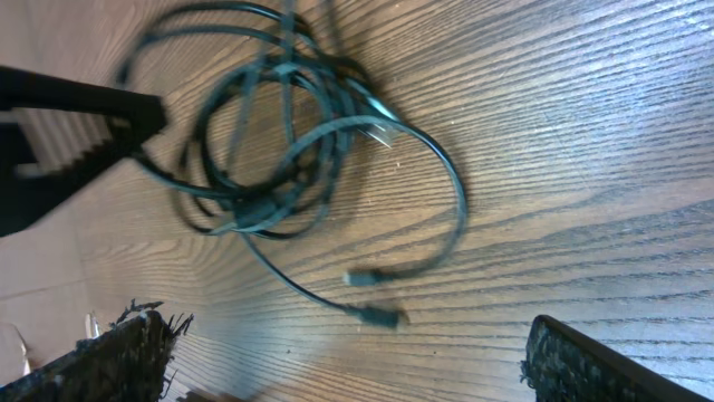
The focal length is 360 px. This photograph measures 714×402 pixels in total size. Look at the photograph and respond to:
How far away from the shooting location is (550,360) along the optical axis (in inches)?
3.36

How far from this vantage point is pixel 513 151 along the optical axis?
0.18 meters

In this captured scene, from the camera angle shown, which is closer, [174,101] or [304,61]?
[304,61]

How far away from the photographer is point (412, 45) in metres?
0.21

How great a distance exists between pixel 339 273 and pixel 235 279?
0.15m

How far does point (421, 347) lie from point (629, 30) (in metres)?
0.20

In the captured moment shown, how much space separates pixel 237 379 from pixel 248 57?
1.087 feet

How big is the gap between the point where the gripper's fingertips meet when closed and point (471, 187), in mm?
127

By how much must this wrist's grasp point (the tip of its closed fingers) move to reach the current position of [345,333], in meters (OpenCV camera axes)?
(-0.006, 0.067, 0.181)

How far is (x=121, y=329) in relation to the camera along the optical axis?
0.253 ft

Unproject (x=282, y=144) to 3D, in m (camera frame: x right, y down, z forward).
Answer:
(-0.057, -0.044, 0.289)

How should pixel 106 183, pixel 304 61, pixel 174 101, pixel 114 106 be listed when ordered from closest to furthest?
pixel 114 106 < pixel 304 61 < pixel 174 101 < pixel 106 183

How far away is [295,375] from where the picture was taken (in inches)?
12.80

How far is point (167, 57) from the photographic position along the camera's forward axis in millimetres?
389

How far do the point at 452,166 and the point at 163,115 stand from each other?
0.15 meters

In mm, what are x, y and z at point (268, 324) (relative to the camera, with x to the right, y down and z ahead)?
(-81, 118, 341)

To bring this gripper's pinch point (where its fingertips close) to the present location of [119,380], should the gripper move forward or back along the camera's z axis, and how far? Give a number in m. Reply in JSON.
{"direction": "back", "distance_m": 0.020}

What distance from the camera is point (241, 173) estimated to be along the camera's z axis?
332mm

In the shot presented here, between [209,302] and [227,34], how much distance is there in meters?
0.28

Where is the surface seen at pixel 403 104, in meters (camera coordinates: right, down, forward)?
(0.029, -0.056, 0.215)

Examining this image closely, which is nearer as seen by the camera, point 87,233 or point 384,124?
point 384,124

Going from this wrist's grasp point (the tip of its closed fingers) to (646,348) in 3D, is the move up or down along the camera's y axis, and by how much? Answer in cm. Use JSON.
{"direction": "down", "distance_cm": 3.1}

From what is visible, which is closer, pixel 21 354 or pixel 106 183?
pixel 106 183

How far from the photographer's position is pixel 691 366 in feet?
0.49

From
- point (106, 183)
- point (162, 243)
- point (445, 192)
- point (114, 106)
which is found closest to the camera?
point (114, 106)

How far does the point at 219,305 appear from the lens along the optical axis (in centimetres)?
39.6

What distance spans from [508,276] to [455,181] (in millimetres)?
57
